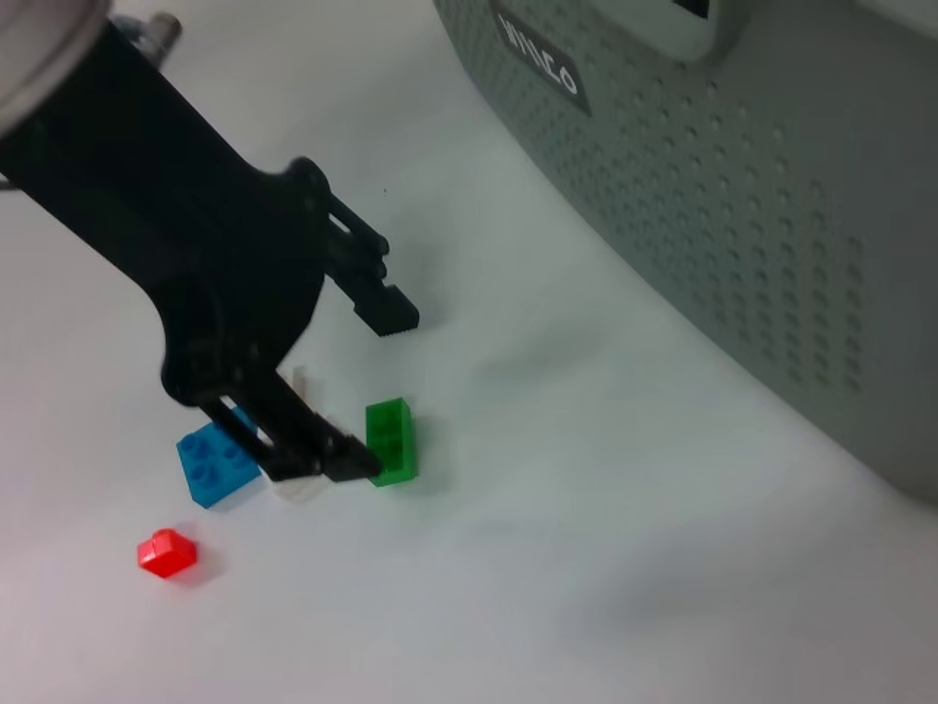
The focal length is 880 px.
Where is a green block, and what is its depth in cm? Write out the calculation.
Pixel: (392, 442)
Edge pixels: (387, 400), (396, 483)
Span in pixels = √((396 - 387)² + (483 - 400)²) = 83 px
True span ≈ 3.3 cm
Depth = focal length × true span / span in pixels = 880 × 3.3 / 83 = 35.0 cm
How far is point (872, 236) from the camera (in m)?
0.183
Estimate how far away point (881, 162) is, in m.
0.164
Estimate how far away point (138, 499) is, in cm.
37.8
